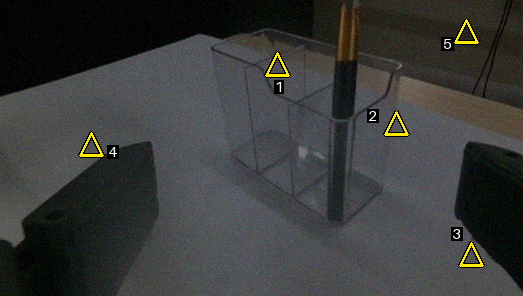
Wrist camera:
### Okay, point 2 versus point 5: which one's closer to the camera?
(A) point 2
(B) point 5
A

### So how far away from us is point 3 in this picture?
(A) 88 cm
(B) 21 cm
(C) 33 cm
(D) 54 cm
B

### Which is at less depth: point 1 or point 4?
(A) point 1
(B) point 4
A

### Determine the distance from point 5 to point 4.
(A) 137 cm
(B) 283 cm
A

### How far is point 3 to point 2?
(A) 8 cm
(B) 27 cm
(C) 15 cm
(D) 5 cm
C

